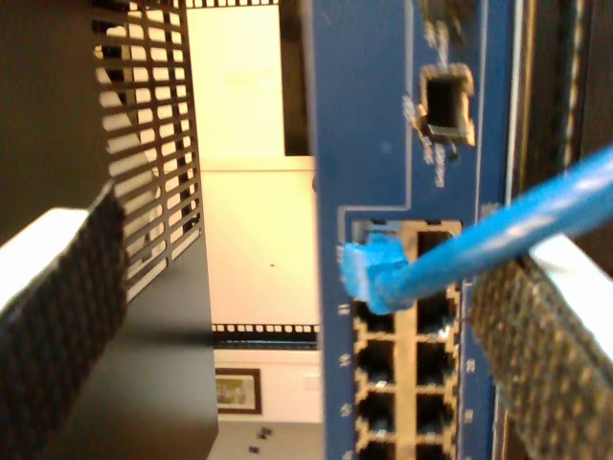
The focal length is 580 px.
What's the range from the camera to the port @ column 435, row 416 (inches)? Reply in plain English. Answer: From the lens, the port @ column 435, row 416 is about 8.1in away.
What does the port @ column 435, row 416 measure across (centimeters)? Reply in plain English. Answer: The real-world width of the port @ column 435, row 416 is close to 1.2cm.
